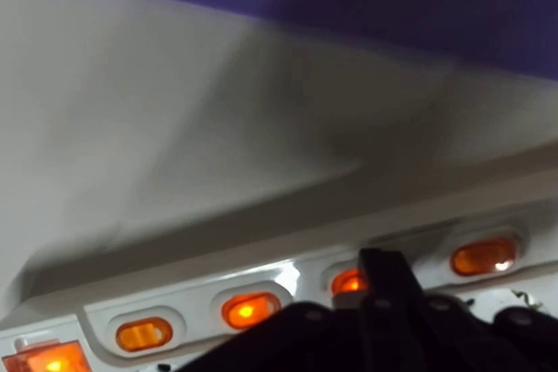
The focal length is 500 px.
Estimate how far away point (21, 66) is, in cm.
19.6
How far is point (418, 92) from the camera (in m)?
0.192
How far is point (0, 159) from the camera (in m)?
0.207
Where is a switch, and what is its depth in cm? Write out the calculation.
Position in the image: (485, 256)
Edge pixels: (450, 264), (516, 249)
Size in pixels = √((516 − 450)² + (264 − 249)²) = 68 px
Actual size ≈ 2.3 cm
Depth = focal length × actual size ÷ size in pixels = 500 × 2.3 ÷ 68 = 16.9 cm
